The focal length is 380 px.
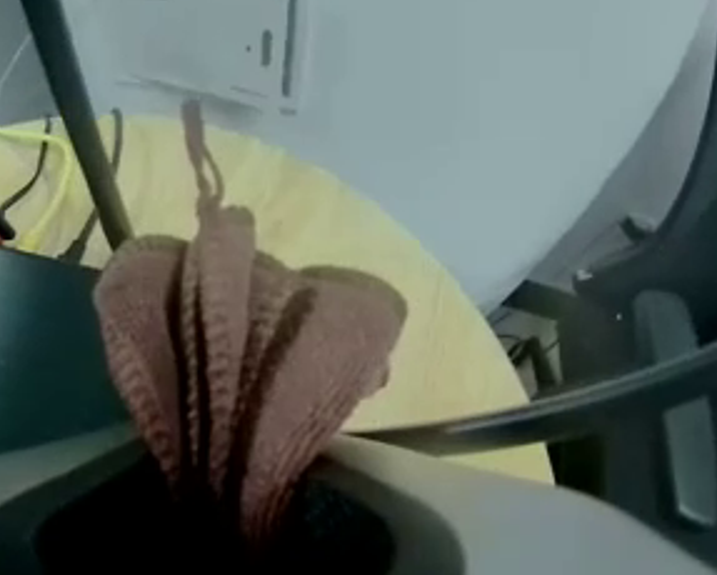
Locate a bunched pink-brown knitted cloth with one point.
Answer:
[246,333]

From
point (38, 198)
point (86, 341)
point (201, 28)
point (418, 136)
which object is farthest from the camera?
point (418, 136)

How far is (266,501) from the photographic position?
7.9 cm

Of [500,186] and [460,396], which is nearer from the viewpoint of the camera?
[460,396]

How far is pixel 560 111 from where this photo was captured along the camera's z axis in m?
0.476

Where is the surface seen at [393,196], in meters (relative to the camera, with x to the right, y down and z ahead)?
(0.061, -0.149, 0.633)

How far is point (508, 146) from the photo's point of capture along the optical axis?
0.530 m

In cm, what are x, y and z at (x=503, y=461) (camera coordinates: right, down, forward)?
(7.8, 8.9, 19.9)

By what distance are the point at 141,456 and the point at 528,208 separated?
0.659 meters

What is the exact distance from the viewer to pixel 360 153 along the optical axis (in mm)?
568

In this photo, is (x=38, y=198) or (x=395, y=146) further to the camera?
(x=395, y=146)

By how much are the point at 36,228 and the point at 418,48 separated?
457 mm

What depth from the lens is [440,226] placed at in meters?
0.679

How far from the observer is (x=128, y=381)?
7.1 centimetres

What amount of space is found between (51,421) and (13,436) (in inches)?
0.72

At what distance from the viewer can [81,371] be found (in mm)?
120

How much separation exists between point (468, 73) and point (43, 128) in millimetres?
486

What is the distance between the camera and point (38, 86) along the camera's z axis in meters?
0.512
